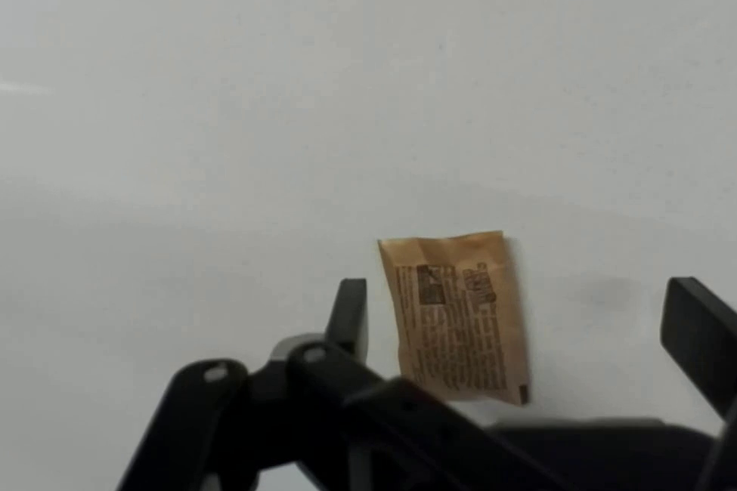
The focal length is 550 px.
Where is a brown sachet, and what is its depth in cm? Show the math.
Position in the image: (462, 359)
Opposite edges: (443, 239), (470, 398)
Apparent size = √((470 − 443)² + (398 − 239)²) = 161 px
True size ≈ 6.0 cm
Distance = focal length × true size / apparent size = 550 × 6.0 / 161 = 20.5 cm
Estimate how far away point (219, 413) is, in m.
0.096
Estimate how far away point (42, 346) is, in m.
0.286
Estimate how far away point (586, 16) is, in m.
0.160
